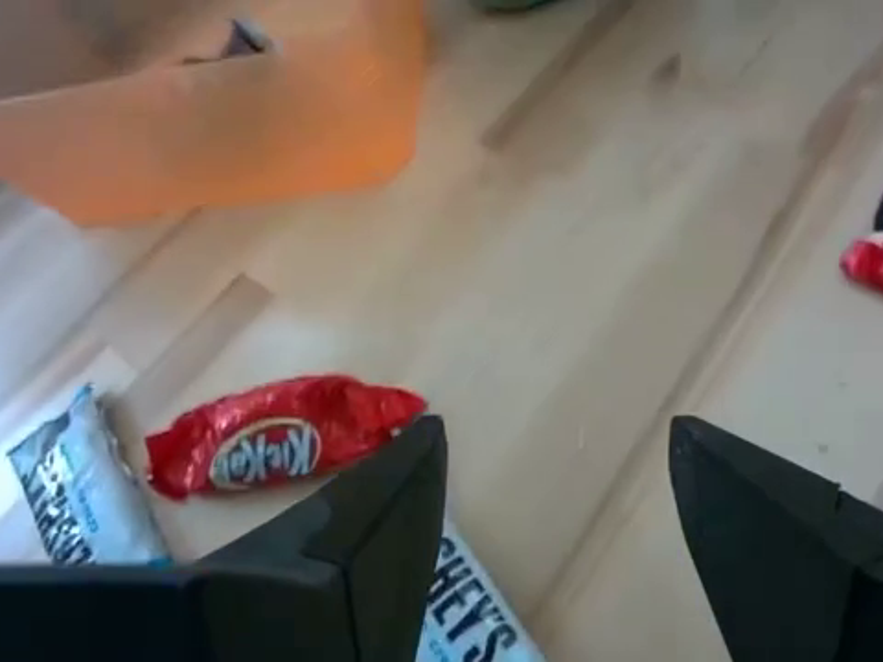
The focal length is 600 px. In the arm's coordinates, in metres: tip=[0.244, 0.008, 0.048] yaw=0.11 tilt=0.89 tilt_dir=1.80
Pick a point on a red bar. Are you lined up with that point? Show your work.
Red bar: pixel (282, 433)
Going straight down, the gripper lands at: (578, 519)
Offset right in the image ~ -0.087 m
Offset up in the image ~ 0.027 m
Image right, in the arm's axes = (cos(yaw), sin(yaw)) = (cos(0.11), sin(0.11)) = (0.994, 0.110)
Image up, in the arm's axes = (-sin(yaw), cos(yaw)) = (-0.110, 0.994)
Move = offset right * image right + offset up * image up = -0.087 * (0.994, 0.110) + 0.027 * (-0.110, 0.994) = (-0.089, 0.017) m
Goal = tip + move = (0.244, 0.008) + (-0.089, 0.017) = (0.155, 0.025) m
Distance to move = sqrt((-0.089)**2 + 0.017**2) = 0.091 m
Lined up (within 0.02 m)? 0.091 >= 0.02, so no
